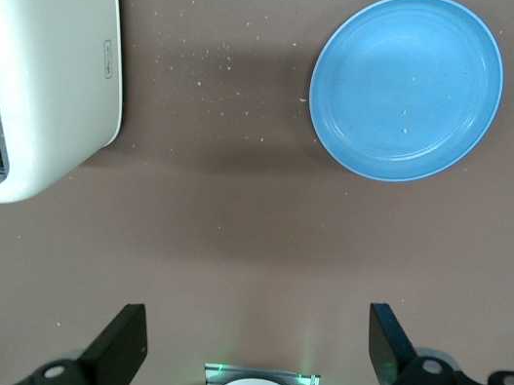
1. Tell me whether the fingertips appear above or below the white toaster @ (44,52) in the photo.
The fingertips appear below the white toaster @ (44,52) in the photo.
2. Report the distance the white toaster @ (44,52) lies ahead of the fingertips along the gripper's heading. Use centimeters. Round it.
13 cm in the pointing direction.
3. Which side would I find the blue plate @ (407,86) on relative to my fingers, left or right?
From what I can see, right.
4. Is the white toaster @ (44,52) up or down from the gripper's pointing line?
It's up.
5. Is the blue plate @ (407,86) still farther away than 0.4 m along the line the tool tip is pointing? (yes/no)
No
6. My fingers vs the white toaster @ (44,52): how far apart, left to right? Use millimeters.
It comes to 168 mm left.
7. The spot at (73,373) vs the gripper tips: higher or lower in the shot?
The spot at (73,373) is lower in the shot.
